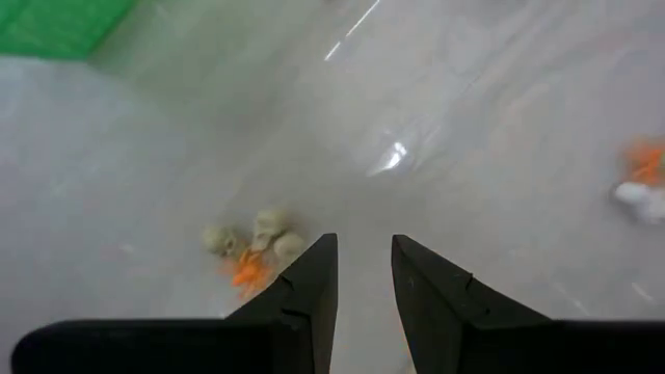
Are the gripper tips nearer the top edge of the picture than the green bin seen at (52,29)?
no
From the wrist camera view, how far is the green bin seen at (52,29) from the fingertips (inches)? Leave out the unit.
6.2
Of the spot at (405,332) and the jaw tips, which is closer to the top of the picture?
the jaw tips
